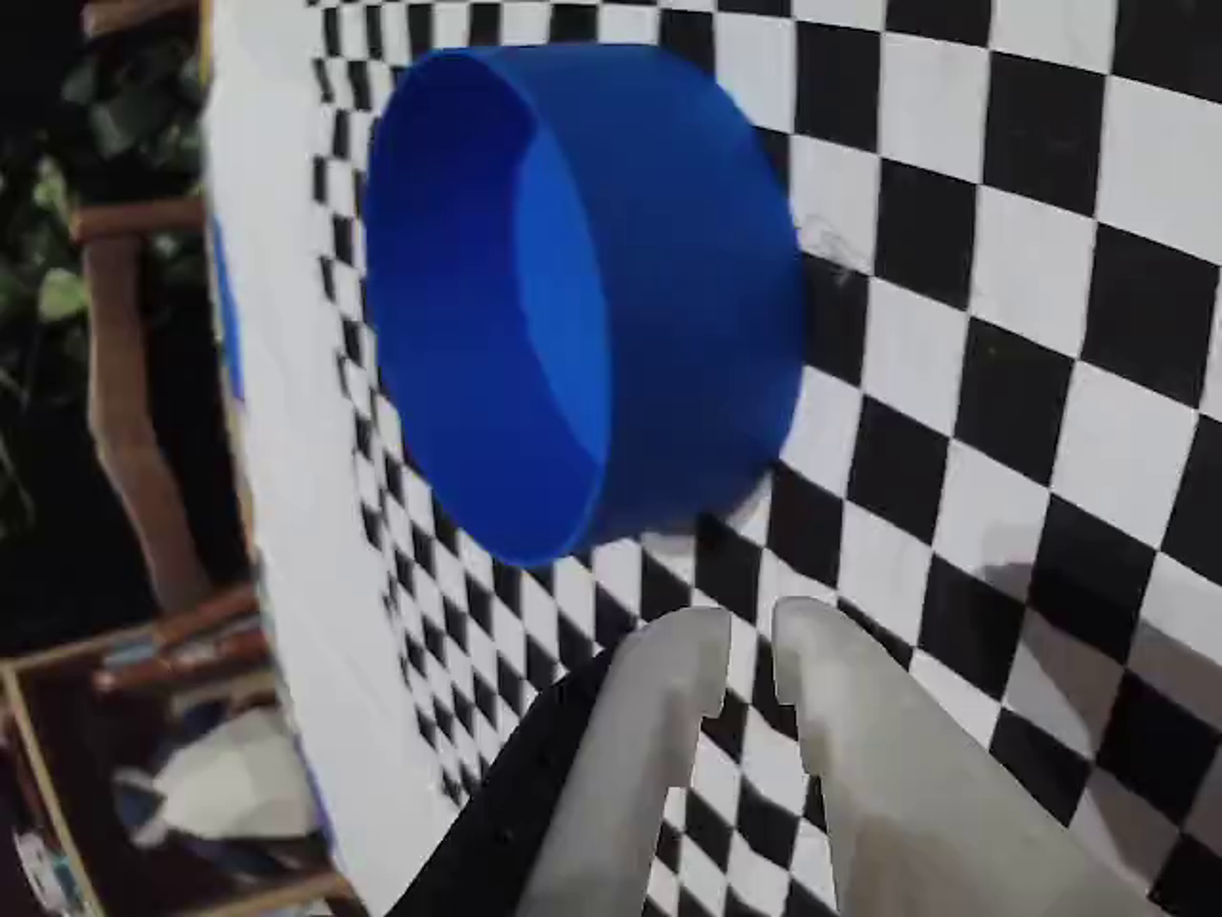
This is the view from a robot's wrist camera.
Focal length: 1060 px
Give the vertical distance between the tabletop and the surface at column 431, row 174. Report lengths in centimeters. 2.6
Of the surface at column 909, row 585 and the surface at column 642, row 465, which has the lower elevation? surface at column 909, row 585
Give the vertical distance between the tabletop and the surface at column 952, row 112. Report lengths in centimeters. 0.0
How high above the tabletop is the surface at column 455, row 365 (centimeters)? 2.4
